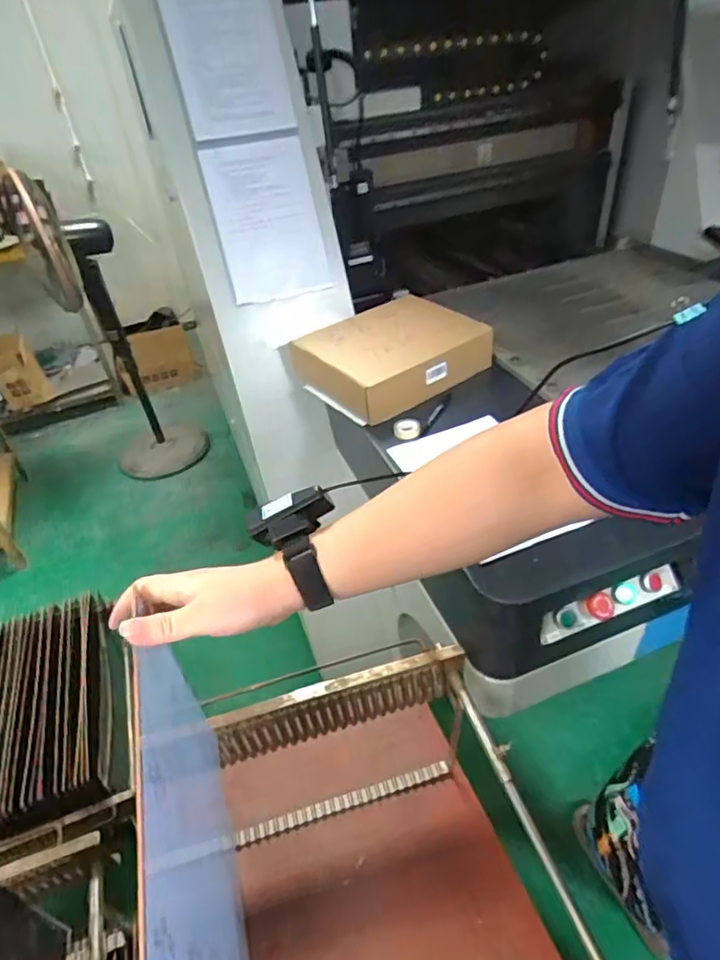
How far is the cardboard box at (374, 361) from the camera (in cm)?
112.9
